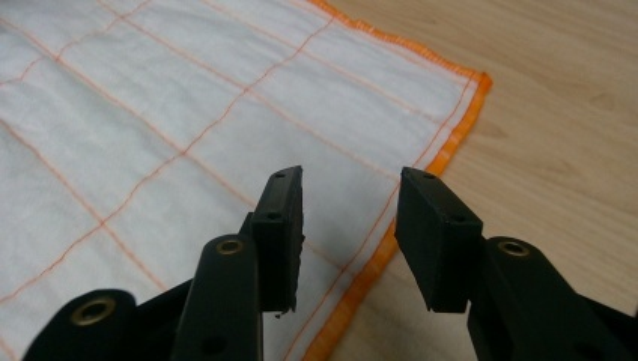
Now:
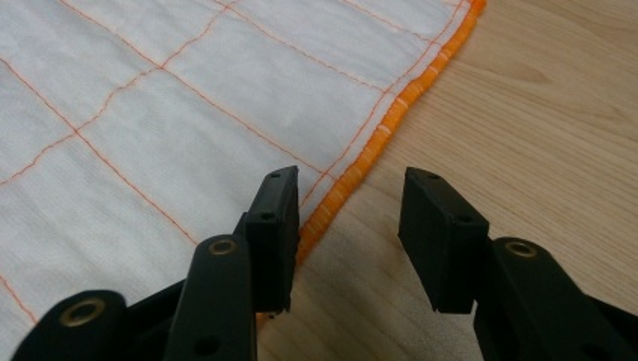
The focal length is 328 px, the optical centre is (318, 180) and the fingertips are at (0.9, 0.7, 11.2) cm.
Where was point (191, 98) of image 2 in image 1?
[213, 187]
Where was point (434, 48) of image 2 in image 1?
[444, 131]
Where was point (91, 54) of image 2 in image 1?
[117, 143]
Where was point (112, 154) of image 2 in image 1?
[137, 248]
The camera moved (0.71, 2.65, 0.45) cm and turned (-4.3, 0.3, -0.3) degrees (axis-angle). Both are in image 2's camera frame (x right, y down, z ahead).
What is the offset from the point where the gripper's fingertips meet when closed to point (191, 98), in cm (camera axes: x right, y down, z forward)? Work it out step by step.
Same point in image 1: (213, 187)
Lens distortion: small
Corrected for the turn = (213, 187) rotated by (4.3, -0.3, 0.3) degrees = (211, 162)
Parallax in y = 162 - 98 = 64 px
Pixels from centre = 162 - 180 = -18 px
Depth = (focal length * move down - pixels from centre * move ahead) / parallax = (328 * 2.65 - (-18) * 0.45) / 64 = (869.2 - (-8.1)) / 64 = 877.3 / 64 = 13.7 cm
Right of the camera = (x - centre x) * depth / focal length = (191 - 318) * 13.7 / 328 = -5.3 cm
Down from the camera = (y - centre y) * depth / focal length = (98 - 180) * 13.7 / 328 = -3.4 cm
Offset = (right, down, depth) - fingertips = (-5.3, -3.4, 13.7) - (0.9, 0.7, 11.2) = (-6.2, -4.1, 2.5) cm
Would the fingertips close on that exact spot? no
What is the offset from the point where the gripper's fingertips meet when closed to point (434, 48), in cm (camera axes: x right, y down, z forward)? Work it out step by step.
Same point in image 1: (444, 131)
Lens distortion: small
Corrected for the turn = (444, 131) rotated by (4.3, -0.3, 0.3) degrees = (444, 106)
Parallax in y = 106 - 48 = 58 px
Pixels from centre = 106 - 180 = -74 px
Depth = (focal length * move down - pixels from centre * move ahead) / parallax = (328 * 2.65 - (-74) * 0.45) / 58 = (869.2 - (-33.3)) / 58 = 902.5 / 58 = 15.6 cm
Right of the camera = (x - centre x) * depth / focal length = (434 - 318) * 15.6 / 328 = 5.5 cm
Down from the camera = (y - centre y) * depth / focal length = (48 - 180) * 15.6 / 328 = -6.3 cm
Offset = (right, down, depth) - fingertips = (5.5, -6.3, 15.6) - (0.9, 0.7, 11.2) = (4.6, -7.0, 4.4) cm
Would the fingertips close on that exact spot? no
